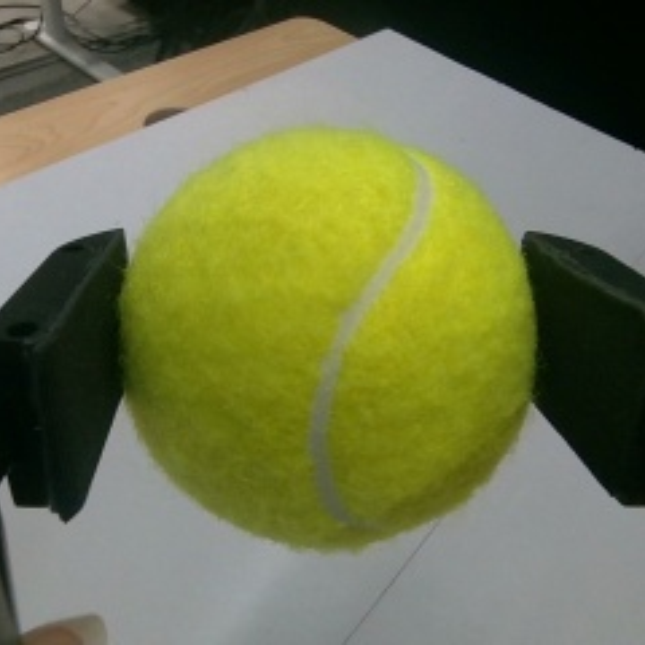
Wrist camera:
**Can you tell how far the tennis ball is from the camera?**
0.078 m

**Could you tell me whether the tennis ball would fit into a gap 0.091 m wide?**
Yep

